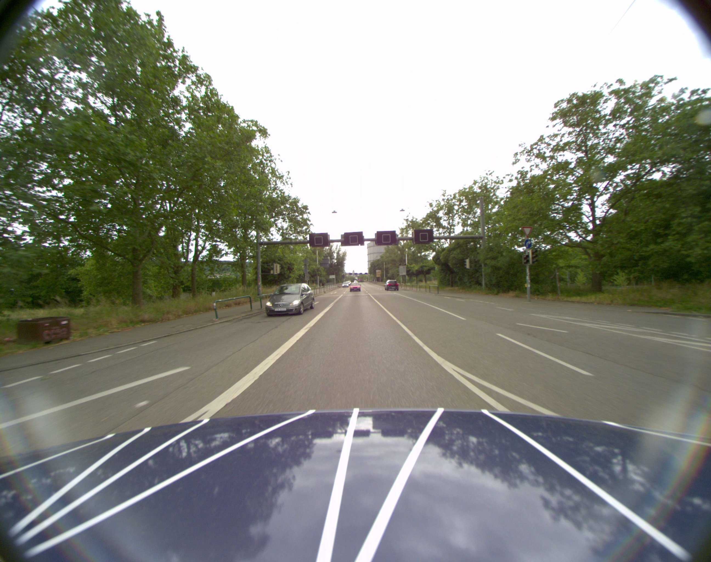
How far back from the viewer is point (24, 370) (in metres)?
5.86

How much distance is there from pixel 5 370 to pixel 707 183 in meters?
24.8

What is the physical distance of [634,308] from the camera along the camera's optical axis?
468 inches

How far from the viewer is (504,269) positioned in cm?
2013

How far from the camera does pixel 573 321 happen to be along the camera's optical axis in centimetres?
959

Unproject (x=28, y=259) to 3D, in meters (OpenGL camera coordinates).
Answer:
(-9.19, 0.69, -6.99)

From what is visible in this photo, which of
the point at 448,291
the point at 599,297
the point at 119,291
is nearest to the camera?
the point at 599,297

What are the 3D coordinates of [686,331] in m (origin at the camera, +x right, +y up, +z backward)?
(10.00, -1.45, -7.57)

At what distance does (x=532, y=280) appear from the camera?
57.5 ft

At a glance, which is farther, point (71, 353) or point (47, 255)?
point (47, 255)

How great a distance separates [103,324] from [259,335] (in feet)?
22.3

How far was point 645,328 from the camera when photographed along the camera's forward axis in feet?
26.7

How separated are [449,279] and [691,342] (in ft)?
91.0

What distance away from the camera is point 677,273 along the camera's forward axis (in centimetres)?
1614

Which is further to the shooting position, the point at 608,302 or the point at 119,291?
the point at 119,291

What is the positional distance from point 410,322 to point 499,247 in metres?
17.3

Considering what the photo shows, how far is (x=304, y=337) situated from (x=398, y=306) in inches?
367

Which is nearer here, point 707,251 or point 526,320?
point 526,320

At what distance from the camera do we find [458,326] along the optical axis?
29.6 ft

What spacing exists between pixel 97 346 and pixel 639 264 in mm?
36803

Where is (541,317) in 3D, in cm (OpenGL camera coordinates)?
(790, -144, -1069)

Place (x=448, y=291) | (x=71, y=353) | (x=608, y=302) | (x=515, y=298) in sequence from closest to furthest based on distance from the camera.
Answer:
(x=71, y=353), (x=608, y=302), (x=515, y=298), (x=448, y=291)

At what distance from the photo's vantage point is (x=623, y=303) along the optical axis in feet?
40.8
